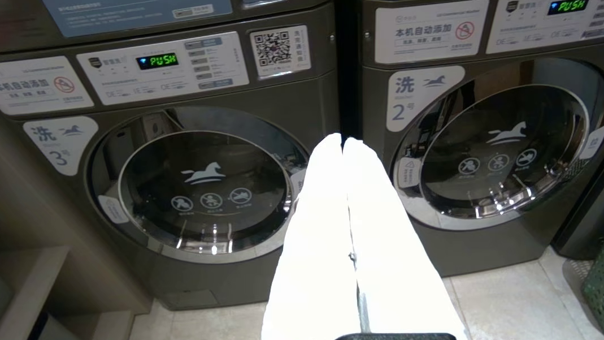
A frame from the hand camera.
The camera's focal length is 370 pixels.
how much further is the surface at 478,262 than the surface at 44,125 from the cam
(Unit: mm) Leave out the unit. 510
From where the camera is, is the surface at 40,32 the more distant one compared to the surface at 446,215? nope
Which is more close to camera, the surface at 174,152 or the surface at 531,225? surface at 174,152
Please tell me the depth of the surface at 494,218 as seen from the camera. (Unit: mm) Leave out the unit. 1084
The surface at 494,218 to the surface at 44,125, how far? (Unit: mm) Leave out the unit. 1167
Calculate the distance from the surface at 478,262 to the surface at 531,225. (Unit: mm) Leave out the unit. 218
